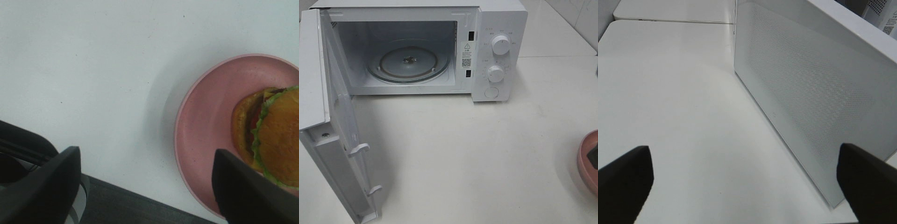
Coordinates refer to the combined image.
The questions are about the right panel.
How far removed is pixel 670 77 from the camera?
436 mm

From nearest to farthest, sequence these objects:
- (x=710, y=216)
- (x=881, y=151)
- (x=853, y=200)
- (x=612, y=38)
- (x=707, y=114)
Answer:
(x=853, y=200), (x=881, y=151), (x=710, y=216), (x=707, y=114), (x=612, y=38)

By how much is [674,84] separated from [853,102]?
10.94 inches

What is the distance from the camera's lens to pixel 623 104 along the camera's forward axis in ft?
1.27

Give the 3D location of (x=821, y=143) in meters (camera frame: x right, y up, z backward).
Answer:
(0.072, -0.030, -0.288)

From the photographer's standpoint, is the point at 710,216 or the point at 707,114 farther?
the point at 707,114

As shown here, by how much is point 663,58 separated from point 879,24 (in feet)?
1.10

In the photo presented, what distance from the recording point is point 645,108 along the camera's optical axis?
385 mm

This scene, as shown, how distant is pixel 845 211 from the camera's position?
1.013 ft

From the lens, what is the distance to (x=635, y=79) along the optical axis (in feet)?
1.40

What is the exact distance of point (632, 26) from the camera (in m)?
0.53

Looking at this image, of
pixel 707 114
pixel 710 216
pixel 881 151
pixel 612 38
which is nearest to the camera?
pixel 881 151

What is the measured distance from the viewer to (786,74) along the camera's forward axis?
0.31 m

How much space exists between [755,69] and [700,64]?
12.5 cm

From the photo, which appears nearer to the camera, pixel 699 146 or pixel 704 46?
pixel 699 146

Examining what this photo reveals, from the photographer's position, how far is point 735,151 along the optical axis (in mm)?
348

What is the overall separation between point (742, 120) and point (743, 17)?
134 millimetres

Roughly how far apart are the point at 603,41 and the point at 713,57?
191 millimetres

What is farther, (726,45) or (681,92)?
(726,45)

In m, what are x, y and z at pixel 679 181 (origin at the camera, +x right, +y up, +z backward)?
(-0.078, -0.075, -0.315)

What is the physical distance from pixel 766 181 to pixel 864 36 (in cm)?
18.9

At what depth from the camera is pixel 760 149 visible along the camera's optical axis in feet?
1.16

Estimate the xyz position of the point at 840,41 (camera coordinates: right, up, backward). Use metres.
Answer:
(0.071, 0.057, -0.224)
